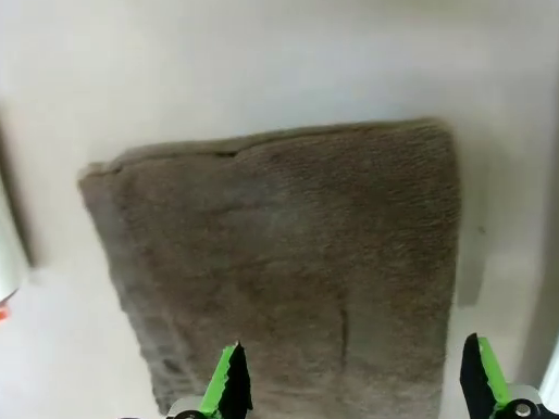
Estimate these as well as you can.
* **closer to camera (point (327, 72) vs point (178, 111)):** Point (327, 72)
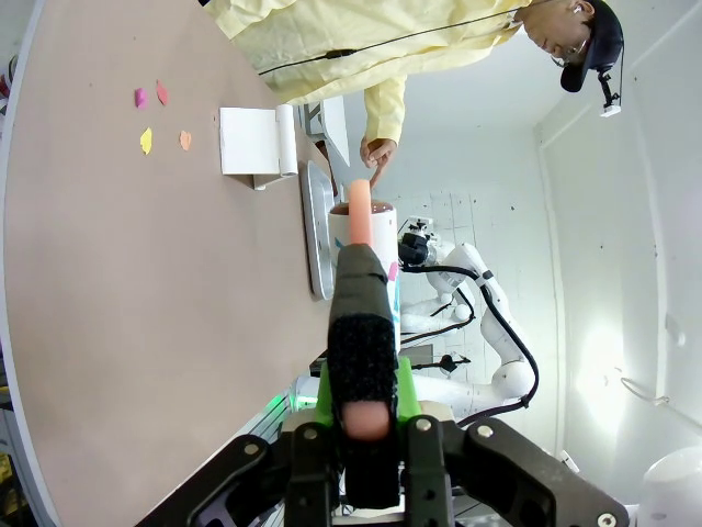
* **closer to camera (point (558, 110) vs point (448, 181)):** Point (558, 110)
